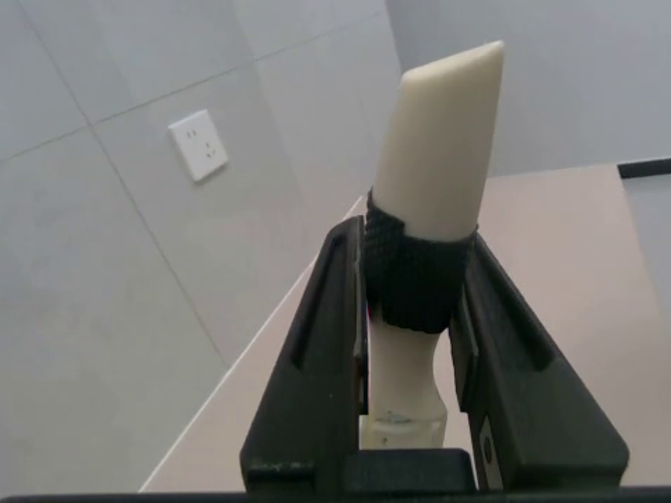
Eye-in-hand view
<question>Camera-wise, the spot at (266, 27) or the spot at (62, 454), which is closer?</question>
<answer>the spot at (62, 454)</answer>
<question>Camera-wise, the spot at (544, 52) or the spot at (338, 50), which is closer?</question>
<answer>the spot at (338, 50)</answer>
<question>Camera-wise, the spot at (494, 424) or the spot at (362, 106), which is closer?</question>
<answer>the spot at (494, 424)</answer>
<question>At what distance from the camera does the spot at (579, 267) appear?</question>
<answer>28.1in</answer>
<question>How far apart are the spot at (494, 424) and the spot at (266, 27) in real space, point to point?</question>
<answer>36.7in</answer>
